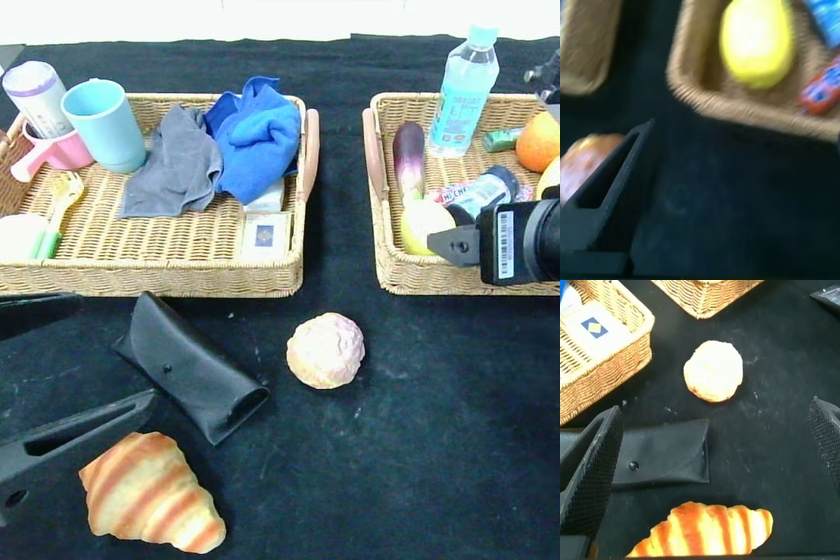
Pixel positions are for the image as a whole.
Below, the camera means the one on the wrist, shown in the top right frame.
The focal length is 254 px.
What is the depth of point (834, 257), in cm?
24.2
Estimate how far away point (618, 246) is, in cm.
8.1
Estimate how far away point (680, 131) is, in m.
0.259
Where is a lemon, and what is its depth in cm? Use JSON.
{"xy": [756, 40], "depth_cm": 19.3}
